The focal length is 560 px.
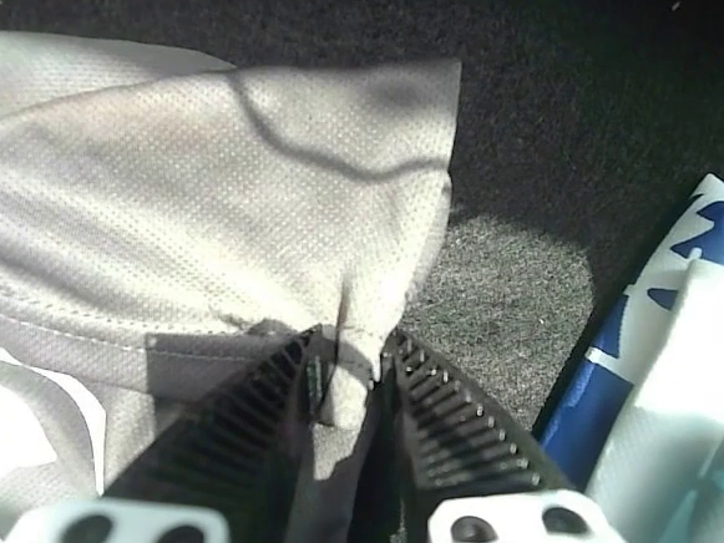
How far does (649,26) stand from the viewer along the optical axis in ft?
0.526

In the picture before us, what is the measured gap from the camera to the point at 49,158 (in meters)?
0.130

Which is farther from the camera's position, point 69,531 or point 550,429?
point 550,429

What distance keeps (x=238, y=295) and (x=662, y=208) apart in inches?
4.86

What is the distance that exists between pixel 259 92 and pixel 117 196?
0.136 ft

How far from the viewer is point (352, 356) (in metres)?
0.134

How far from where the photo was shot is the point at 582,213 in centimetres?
16.5

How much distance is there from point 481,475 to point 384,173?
0.074 metres

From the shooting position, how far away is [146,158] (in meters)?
0.133

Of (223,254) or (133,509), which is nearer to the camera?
(133,509)

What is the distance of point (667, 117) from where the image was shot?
0.164 metres

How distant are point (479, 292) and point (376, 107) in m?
0.062

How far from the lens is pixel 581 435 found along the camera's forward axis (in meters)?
0.154

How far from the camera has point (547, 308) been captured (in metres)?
0.167

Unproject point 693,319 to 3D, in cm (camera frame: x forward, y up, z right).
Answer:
(13.2, -1.1, 7.6)

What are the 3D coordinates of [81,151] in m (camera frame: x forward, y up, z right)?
(0.131, 0.028, -0.066)

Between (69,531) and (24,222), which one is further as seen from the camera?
(24,222)

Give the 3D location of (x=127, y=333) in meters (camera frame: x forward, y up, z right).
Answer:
(0.137, -0.015, -0.057)

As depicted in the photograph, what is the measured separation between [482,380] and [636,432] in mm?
45

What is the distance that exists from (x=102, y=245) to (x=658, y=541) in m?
0.136

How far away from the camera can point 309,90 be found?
13.6 cm
